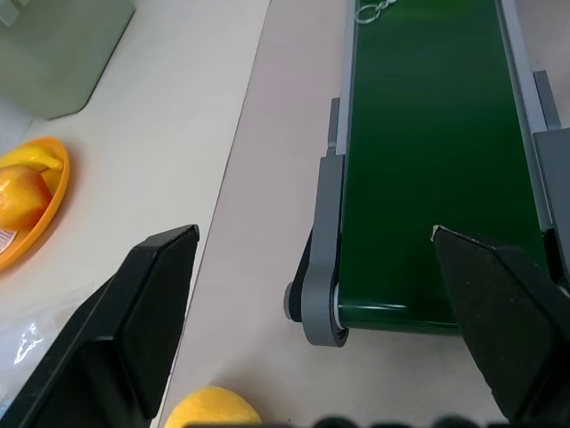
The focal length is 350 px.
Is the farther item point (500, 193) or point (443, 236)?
point (500, 193)

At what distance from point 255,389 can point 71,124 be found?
1.508 feet

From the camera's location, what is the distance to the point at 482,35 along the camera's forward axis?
0.188 metres

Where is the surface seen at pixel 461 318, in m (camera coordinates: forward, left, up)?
(0.088, -0.045, -0.026)

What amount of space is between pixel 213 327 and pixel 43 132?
45.4 cm

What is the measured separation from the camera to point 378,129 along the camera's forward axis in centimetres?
18.6

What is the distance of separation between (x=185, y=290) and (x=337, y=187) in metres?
0.106

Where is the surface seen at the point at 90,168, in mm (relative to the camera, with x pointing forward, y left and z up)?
(417, 232, 56)

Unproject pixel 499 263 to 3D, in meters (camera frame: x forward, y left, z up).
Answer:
(0.072, -0.045, -0.010)

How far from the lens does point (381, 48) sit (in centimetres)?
21.4

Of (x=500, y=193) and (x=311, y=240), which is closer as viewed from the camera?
(x=500, y=193)

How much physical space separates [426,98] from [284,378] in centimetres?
18.1

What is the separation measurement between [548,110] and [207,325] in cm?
23.9

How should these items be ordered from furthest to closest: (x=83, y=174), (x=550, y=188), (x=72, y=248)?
(x=83, y=174), (x=72, y=248), (x=550, y=188)

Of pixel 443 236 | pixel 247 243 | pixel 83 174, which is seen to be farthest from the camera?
pixel 83 174

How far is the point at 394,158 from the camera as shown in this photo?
0.174m

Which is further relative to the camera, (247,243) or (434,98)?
(247,243)

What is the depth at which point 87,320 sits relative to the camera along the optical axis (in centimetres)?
6.2

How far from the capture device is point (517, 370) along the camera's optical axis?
0.067m

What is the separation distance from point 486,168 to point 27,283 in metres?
0.428

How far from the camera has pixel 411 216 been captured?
0.515 feet

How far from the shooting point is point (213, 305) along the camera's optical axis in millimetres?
261

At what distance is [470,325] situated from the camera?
8.4 centimetres
